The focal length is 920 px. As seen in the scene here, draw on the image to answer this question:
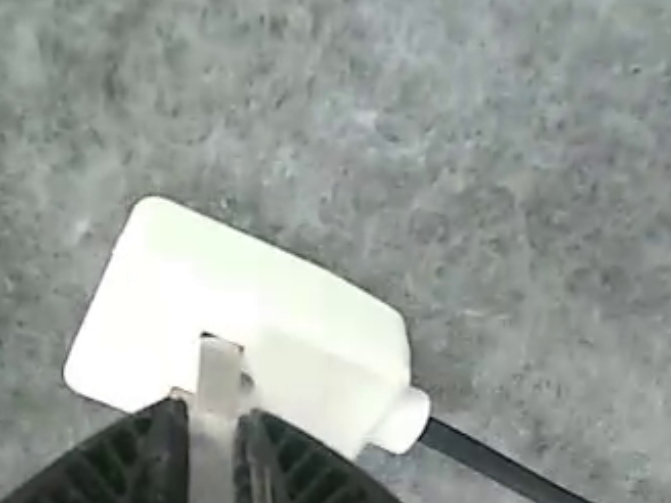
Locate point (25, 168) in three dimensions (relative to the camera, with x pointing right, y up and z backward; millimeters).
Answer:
(-49, 13, -144)

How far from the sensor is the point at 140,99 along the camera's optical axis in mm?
140

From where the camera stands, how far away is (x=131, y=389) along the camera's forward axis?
0.495 feet

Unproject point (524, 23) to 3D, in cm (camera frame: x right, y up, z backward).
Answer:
(2.8, 3.4, -14.0)

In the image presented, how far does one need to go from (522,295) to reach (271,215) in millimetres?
44

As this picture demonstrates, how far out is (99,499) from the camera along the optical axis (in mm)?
109

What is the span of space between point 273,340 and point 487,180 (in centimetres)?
4.2

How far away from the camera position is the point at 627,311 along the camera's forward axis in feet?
0.519

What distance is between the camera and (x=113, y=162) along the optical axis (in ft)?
0.473

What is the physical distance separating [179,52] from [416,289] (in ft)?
0.178

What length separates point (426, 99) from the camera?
14.3cm

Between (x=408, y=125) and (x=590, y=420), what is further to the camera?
(x=590, y=420)

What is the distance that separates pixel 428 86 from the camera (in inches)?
5.60

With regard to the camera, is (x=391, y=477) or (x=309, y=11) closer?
(x=309, y=11)

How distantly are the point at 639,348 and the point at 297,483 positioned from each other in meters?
0.073

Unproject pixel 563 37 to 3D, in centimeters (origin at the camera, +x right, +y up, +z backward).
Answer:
(3.4, 3.2, -14.1)

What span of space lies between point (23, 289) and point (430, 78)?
0.074m

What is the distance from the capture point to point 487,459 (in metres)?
0.167

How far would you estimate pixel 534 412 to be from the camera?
0.164 metres

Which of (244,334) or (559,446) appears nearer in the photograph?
(244,334)

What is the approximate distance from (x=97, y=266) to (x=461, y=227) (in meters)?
0.060
